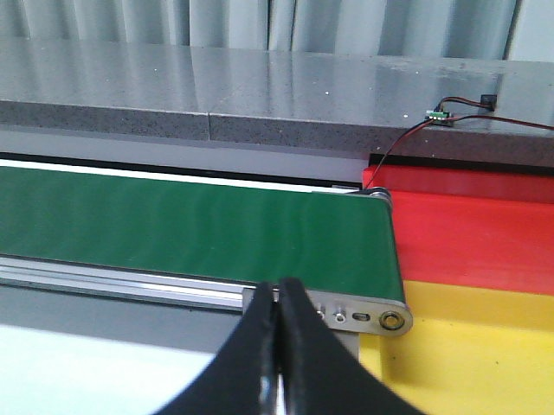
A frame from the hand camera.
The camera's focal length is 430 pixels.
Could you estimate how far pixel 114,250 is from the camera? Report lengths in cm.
32.9 centimetres
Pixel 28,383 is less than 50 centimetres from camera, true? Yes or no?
yes
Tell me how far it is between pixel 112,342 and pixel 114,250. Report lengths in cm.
7.5 centimetres
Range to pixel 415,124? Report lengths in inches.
21.6 inches
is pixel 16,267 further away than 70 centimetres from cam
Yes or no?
no
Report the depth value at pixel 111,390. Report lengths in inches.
11.8 inches
